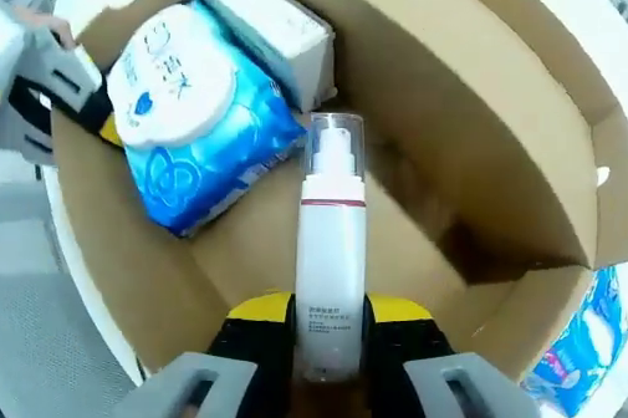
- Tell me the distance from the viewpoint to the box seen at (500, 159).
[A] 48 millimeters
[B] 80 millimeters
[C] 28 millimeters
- B
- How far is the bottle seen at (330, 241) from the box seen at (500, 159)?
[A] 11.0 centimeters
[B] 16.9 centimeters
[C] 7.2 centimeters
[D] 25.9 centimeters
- C
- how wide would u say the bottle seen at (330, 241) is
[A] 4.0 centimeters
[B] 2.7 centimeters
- B
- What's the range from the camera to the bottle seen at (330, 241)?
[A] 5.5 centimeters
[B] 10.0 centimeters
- B
